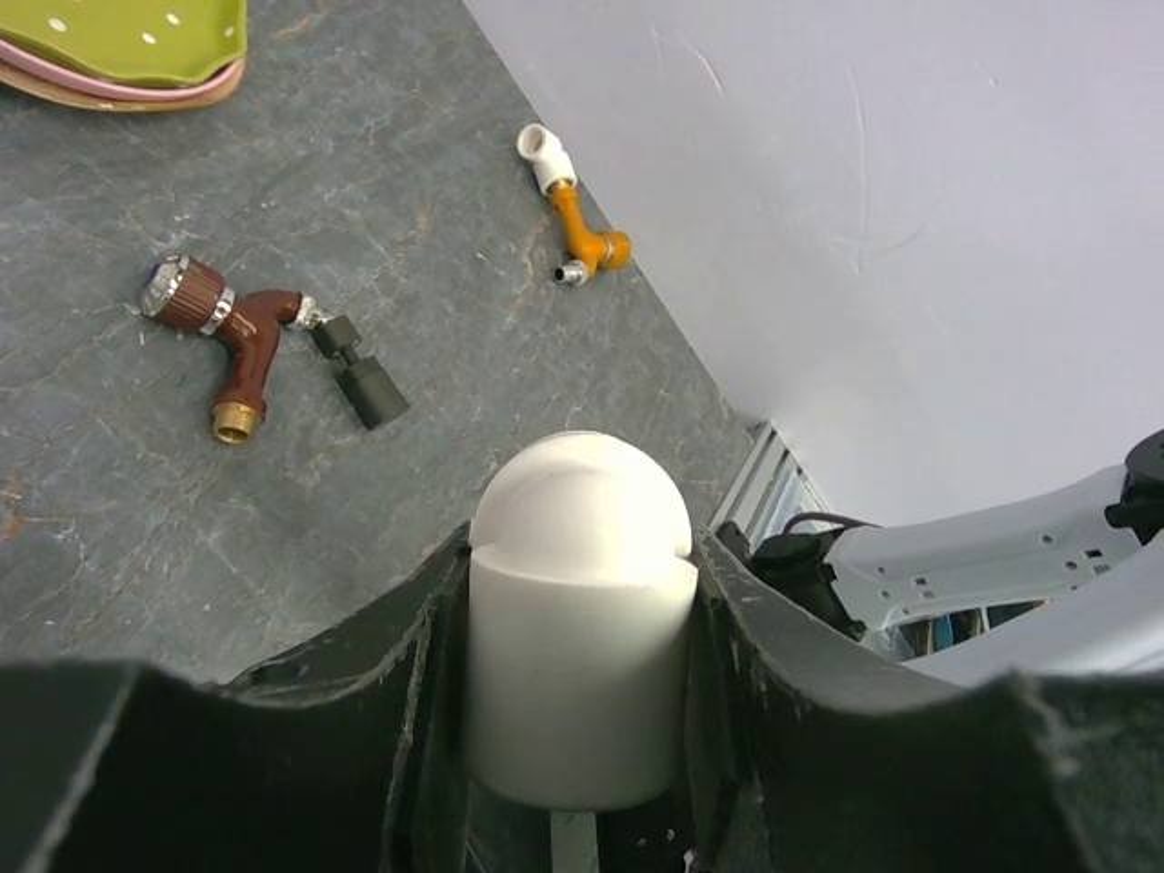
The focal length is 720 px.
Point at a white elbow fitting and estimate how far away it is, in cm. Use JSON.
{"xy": [539, 146], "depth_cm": 69.8}
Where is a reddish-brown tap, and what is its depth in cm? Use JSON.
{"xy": [188, 295], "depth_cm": 36.6}
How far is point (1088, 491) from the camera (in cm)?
39.5
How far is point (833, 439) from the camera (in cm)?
85.4
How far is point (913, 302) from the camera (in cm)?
74.3
